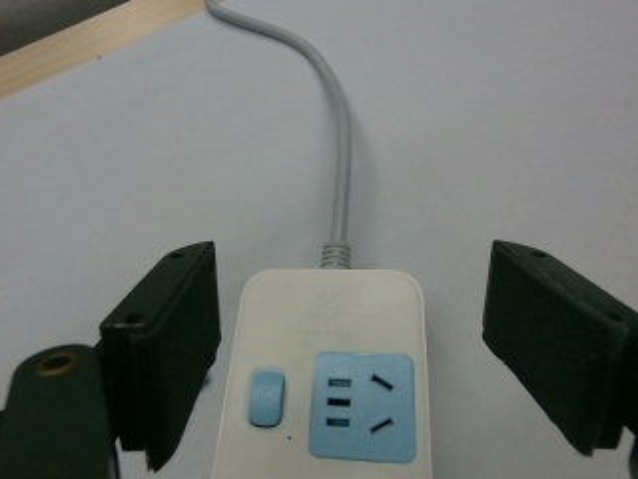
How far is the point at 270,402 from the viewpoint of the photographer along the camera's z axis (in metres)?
0.146

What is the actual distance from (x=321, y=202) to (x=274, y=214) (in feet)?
0.084

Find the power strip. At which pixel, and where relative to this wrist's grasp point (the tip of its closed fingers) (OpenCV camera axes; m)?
(329,330), offset (-0.006, 0.027, 0.045)

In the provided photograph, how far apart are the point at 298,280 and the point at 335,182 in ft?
0.200

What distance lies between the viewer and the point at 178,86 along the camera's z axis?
284mm

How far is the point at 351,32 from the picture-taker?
29.1cm

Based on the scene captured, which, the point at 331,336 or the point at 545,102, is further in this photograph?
the point at 545,102

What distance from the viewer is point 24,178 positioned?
0.259 m

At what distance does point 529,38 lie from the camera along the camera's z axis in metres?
0.268

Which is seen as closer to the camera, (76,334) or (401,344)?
(401,344)

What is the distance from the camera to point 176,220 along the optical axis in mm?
229

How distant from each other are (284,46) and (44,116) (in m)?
0.167

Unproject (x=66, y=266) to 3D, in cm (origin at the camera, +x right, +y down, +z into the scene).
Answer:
(-13.1, 1.4, 22.3)

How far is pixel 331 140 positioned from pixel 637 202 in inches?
6.02

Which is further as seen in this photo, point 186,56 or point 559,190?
point 186,56

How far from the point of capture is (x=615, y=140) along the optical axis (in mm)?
220

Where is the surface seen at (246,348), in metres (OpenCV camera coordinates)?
(-0.027, 0.040, 0.159)

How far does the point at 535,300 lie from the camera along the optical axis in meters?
0.084

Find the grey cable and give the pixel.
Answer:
(341, 150)
